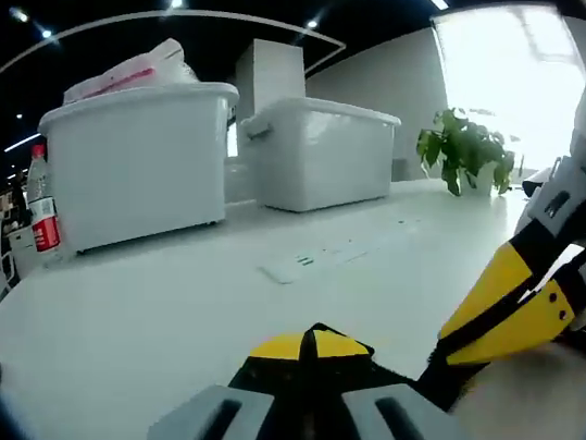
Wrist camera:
Operator: Need the closer of point 177,107 and the flat white socket strip located at 308,260 to the camera.
Robot: It's the flat white socket strip located at 308,260.
Operator: Report the depth value at point 246,239.
Robot: That's 13.6 inches.
Operator: Tell me if the potted plant located at 460,157 is nearer to the camera than 40 inches. (yes/no)
Robot: Yes.
Operator: From where this photo was taken, how far away is point 139,320?
Robot: The camera is 5.6 inches from point 139,320.
